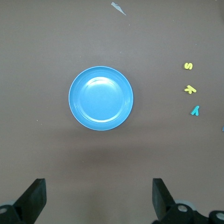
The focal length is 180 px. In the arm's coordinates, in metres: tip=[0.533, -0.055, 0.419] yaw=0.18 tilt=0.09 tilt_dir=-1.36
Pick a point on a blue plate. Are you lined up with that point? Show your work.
Blue plate: pixel (101, 98)
Where the gripper would land: (107, 110)
Gap right in the image: about -0.018 m
Gap up in the image: about 0.039 m
Image right, in the arm's axes = (cos(yaw), sin(yaw)) = (cos(0.18), sin(0.18)) = (0.984, 0.179)
Image up, in the arm's axes = (-sin(yaw), cos(yaw)) = (-0.179, 0.984)
Move = gap right * image right + gap up * image up = -0.018 * (0.984, 0.179) + 0.039 * (-0.179, 0.984) = (-0.025, 0.035) m
Goal = tip + move = (0.533, -0.055) + (-0.025, 0.035) = (0.508, -0.020) m
Distance to move = sqrt((-0.025)^2 + 0.035^2) = 0.043 m
Lined up (within 0.02 m)? 0.043 >= 0.02, so no
